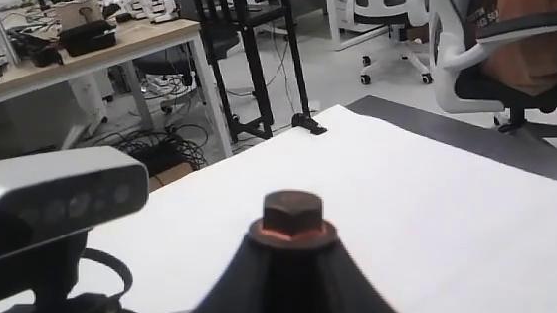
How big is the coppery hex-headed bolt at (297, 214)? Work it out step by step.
True size ≈ 1.3 cm
Opposite edges: (263, 214), (322, 214)
Apparent size = 322 - 263 = 59 px
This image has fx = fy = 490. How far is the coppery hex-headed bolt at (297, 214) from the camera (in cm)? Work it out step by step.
Distance = focal length × true size / apparent size = 490 × 1.3 / 59 = 10.8 cm
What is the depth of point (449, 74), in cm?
163.8
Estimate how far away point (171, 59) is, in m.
2.52
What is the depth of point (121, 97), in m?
3.50
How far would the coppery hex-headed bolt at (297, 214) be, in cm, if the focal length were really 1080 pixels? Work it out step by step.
Distance = focal length × true size / apparent size = 1080 × 1.3 / 59 = 23.8 cm
